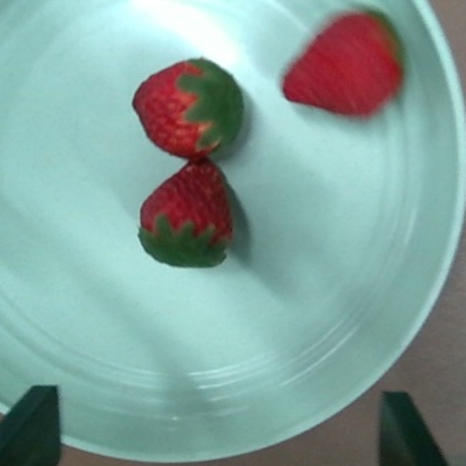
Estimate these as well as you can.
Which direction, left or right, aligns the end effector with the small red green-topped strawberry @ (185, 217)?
left

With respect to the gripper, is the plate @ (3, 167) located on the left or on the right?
left

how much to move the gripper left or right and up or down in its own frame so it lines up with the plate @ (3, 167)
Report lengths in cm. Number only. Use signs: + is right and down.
(-8.1, -7.5)

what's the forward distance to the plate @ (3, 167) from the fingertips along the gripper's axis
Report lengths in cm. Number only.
4.2

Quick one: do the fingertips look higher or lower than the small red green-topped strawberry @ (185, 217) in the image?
lower

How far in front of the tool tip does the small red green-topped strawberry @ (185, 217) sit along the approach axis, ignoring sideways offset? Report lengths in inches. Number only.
0.5

